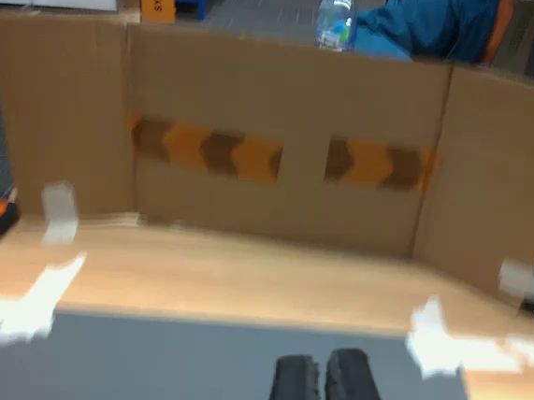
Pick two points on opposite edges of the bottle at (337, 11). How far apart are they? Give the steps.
Real span ≈ 6.3 cm
Edges: (319, 8), (354, 14)
Span in pixels = √((354 - 319)² + (14 - 8)²) = 36 px
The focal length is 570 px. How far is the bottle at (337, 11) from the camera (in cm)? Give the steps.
Depth = focal length · real span / span in pixels = 570 · 6.3 / 36 = 99.8 cm
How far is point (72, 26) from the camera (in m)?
0.530
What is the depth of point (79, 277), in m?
0.548
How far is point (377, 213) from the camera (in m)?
0.612
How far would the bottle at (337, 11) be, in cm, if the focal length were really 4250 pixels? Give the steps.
Depth = focal length · real span / span in pixels = 4250 · 6.3 / 36 = 743.8 cm
